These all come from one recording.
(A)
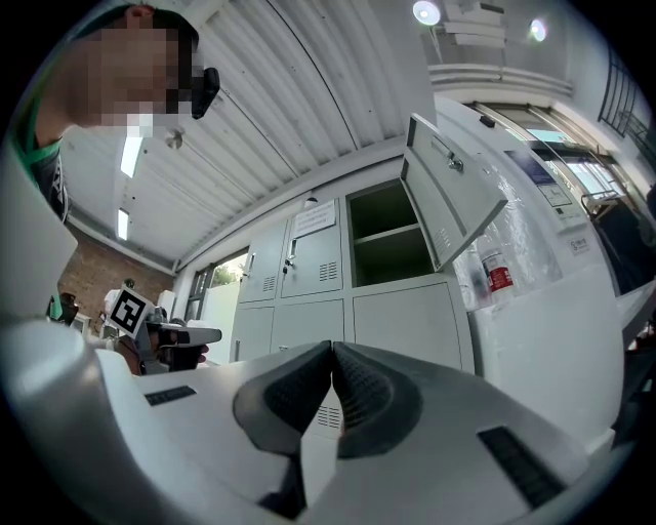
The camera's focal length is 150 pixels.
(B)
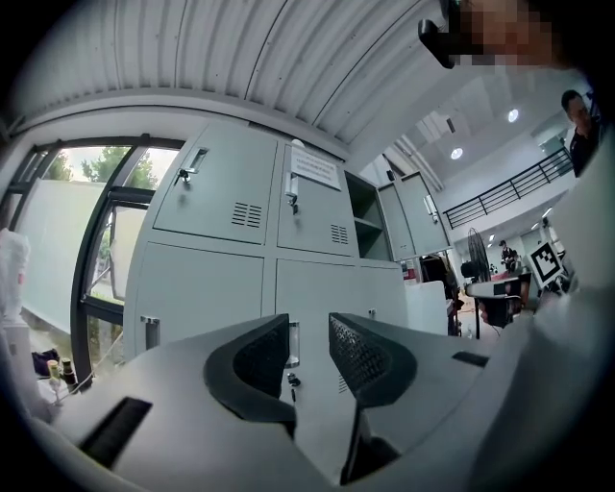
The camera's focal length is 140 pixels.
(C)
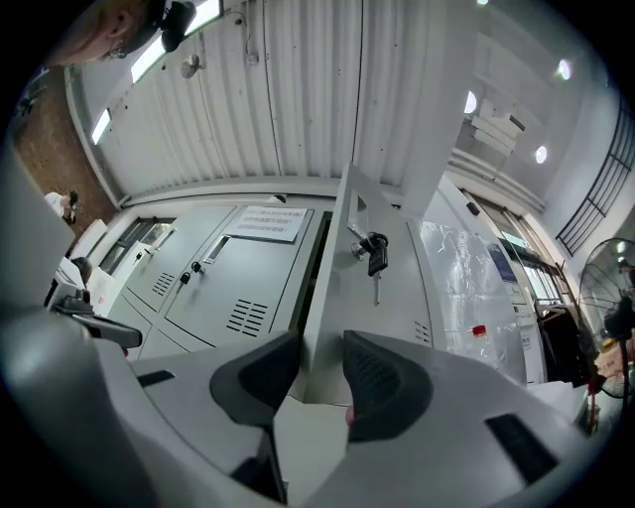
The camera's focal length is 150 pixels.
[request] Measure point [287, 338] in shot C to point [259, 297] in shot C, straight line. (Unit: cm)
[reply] 21 centimetres
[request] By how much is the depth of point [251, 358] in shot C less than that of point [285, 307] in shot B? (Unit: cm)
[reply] 25 centimetres
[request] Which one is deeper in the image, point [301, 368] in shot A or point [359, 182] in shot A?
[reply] Point [359, 182] in shot A
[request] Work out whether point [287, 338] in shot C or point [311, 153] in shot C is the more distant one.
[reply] Point [311, 153] in shot C
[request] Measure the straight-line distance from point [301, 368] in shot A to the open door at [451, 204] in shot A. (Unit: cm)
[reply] 40 centimetres
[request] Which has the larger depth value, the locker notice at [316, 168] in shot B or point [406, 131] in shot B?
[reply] Point [406, 131] in shot B
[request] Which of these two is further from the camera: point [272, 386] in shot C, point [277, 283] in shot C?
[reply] Point [277, 283] in shot C
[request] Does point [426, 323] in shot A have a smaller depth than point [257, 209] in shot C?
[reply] Yes
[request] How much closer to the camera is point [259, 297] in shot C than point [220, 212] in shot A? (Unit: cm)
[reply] 175 centimetres
